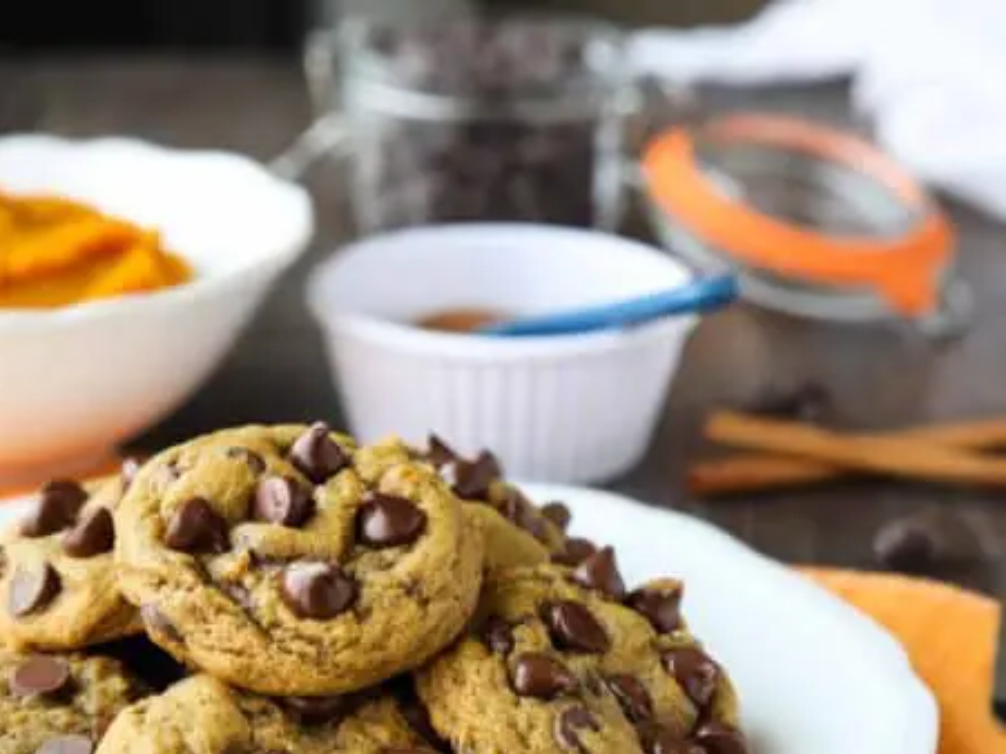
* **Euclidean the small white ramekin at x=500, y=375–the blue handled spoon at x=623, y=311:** 1.2 inches.
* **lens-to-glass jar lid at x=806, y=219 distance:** 31.3 inches.
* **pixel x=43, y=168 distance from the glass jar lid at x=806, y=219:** 8.0 inches.
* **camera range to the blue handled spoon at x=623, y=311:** 26.0 inches.
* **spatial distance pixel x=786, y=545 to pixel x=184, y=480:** 7.4 inches.
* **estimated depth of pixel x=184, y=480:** 19.9 inches.
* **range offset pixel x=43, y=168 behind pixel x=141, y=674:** 7.9 inches.
